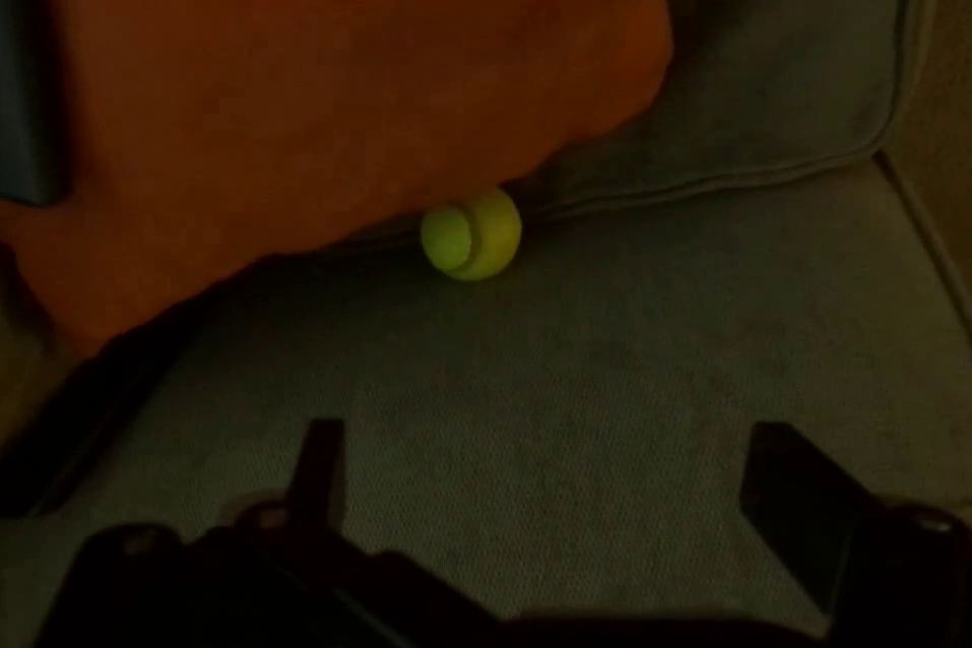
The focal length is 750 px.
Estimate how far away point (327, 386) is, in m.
0.451
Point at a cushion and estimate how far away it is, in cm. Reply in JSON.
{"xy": [554, 392], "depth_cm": 40.8}
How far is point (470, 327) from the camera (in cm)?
44.9
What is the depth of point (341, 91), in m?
0.296
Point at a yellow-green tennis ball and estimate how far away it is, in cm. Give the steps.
Location: (467, 230)
Edges: (426, 254), (520, 222)
Size in the image = sqrt((520 - 426)^2 + (254 - 222)^2) = 99 px
Physical size ≈ 5.8 cm
Distance from the camera = focal length * physical size / size in the image = 750 * 5.8 / 99 = 43.9 cm
